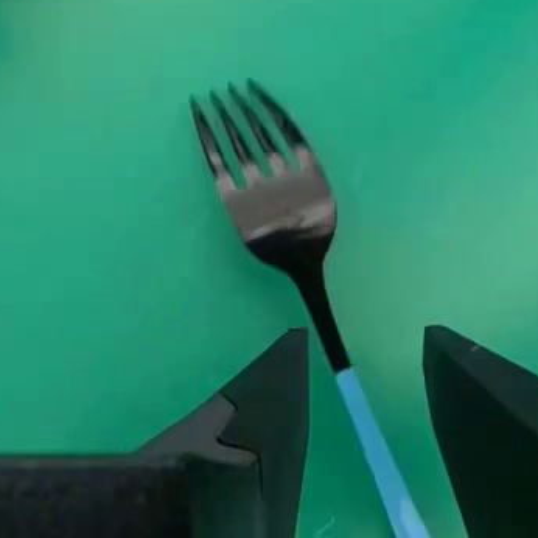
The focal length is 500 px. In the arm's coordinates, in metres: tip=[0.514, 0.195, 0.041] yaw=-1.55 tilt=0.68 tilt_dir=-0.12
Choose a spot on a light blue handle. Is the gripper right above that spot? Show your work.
Light blue handle: at (370, 439)
Where the gripper would land: (344, 358)
Error right in the picture ≈ 0.008 m
Error up in the picture ≈ -0.020 m
Picture right, in the arm's axes = (cos(yaw), sin(yaw)) = (cos(-1.55), sin(-1.55)) = (0.021, -1.000)
Picture up, in the arm's axes = (-sin(yaw), cos(yaw)) = (1.000, 0.021)
Move = error right × picture right + error up × picture up = 0.008 × (0.021, -1.000) + (-0.020) × (1.000, 0.021) = (-0.020, -0.008) m
Goal = tip + move = (0.514, 0.195) + (-0.020, -0.008) = (0.494, 0.187) m
Distance to move = √((-0.020)² + (-0.008)²) = 0.022 m
Lined up (within 0.02 m)? 0.022 ≥ 0.02, so no
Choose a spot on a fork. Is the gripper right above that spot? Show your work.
Fork: at (275, 196)
Where the gripper would land: (344, 358)
Error right in the picture ≈ -0.019 m
Error up in the picture ≈ 0.040 m
Picture right, in the arm's axes = (cos(yaw), sin(yaw)) = (cos(-1.55), sin(-1.55)) = (0.021, -1.000)
Picture up, in the arm's axes = (-sin(yaw), cos(yaw)) = (1.000, 0.021)
Move = error right × picture right + error up × picture up = -0.019 × (0.021, -1.000) + 0.040 × (1.000, 0.021) = (0.040, 0.020) m
Goal = tip + move = (0.514, 0.195) + (0.040, 0.020) = (0.554, 0.215) m
Distance to move = √(0.040² + 0.020²) = 0.045 m
Lined up (within 0.02 m)? 0.045 ≥ 0.02, so no
